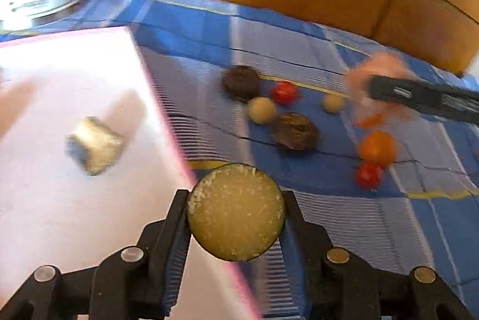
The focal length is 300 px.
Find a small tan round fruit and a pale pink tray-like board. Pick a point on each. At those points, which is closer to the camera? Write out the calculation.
Small tan round fruit: at (236, 209), depth ≈ 10.1 cm
Pale pink tray-like board: at (25, 207), depth ≈ 15.8 cm
Comparison: 10.1 < 15.8
Answer: small tan round fruit
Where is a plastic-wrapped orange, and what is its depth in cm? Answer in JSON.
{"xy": [378, 149], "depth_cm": 27.1}
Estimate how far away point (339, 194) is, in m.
0.25
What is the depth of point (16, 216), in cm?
15.1
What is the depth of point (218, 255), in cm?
9.7
